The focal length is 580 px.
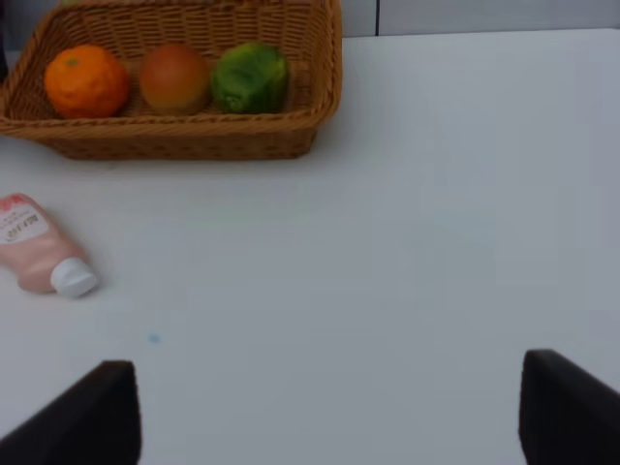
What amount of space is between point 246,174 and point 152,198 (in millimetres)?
83

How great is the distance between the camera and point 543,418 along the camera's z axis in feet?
0.35

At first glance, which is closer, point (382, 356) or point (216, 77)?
point (382, 356)

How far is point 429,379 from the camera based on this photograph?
1.251 feet

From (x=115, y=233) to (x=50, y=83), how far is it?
0.507 feet

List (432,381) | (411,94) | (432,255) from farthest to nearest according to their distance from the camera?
(411,94) > (432,255) > (432,381)

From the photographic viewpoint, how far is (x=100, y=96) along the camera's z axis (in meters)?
0.52

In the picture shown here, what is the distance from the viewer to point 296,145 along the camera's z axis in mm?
496

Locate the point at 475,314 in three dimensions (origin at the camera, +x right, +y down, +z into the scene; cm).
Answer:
(11.7, 5.4, 40.9)

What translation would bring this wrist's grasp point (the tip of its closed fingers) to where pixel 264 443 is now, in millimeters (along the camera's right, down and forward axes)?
(-31, 97, 244)

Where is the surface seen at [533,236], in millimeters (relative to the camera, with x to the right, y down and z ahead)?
(172, 0, 447)

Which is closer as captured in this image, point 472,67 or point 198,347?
point 198,347

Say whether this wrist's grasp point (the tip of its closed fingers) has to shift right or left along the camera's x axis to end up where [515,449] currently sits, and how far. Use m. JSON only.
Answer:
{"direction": "right", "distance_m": 0.119}

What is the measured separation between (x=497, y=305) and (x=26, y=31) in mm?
567

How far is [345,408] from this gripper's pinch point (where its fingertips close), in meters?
0.27

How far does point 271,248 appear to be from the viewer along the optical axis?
46.0cm

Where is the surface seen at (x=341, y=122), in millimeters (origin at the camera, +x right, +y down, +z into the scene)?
(32, -107, 548)

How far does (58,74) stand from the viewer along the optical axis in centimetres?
52.0

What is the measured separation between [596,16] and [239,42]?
36.5 centimetres

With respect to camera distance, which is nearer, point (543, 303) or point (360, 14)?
point (543, 303)

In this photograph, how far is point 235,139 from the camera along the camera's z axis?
0.48 meters

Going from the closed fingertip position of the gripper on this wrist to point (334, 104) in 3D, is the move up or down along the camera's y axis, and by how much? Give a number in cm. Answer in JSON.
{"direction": "up", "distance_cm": 13.6}

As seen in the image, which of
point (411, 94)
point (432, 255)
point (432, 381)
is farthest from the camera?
point (411, 94)

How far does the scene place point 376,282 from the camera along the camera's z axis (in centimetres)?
43.2

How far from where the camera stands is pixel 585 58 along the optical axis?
0.58 metres

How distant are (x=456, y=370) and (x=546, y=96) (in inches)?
11.85

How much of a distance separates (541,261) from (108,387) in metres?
0.39
